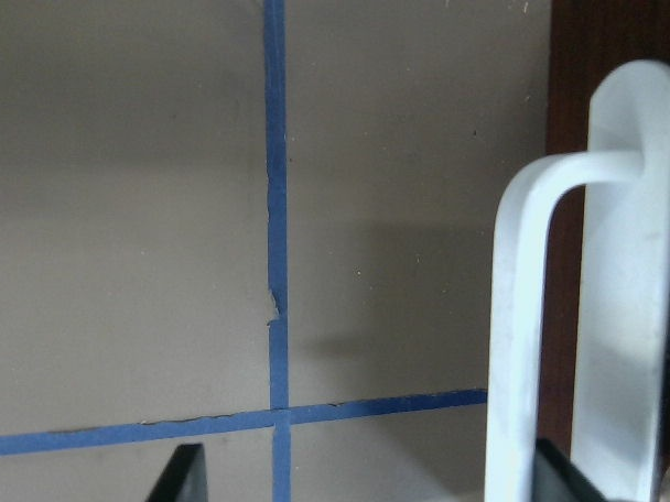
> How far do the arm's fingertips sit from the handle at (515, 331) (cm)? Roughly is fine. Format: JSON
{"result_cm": 6}
